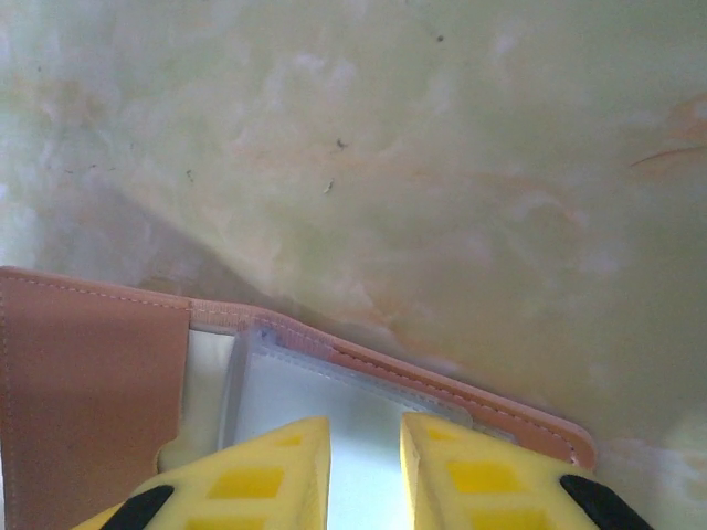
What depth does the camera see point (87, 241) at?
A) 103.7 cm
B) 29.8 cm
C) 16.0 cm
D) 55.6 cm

C

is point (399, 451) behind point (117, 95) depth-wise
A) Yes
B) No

B

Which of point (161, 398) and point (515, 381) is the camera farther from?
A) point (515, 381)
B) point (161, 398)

B

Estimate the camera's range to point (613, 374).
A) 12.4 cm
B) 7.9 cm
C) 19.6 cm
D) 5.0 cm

B

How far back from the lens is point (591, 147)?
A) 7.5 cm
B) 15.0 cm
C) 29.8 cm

A

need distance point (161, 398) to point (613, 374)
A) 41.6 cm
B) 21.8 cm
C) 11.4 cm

C

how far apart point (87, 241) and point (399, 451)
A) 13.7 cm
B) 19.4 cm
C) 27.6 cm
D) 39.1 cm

A

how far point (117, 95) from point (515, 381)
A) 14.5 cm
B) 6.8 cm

A

